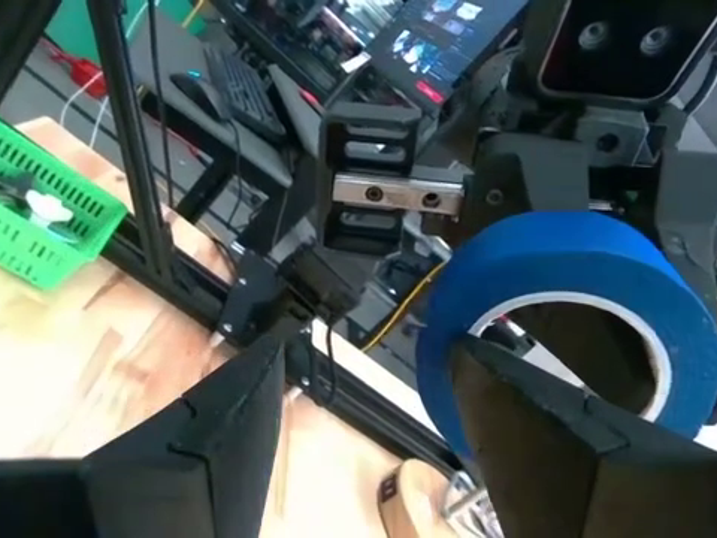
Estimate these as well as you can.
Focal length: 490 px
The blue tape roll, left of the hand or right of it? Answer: Right
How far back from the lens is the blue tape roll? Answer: 10 centimeters
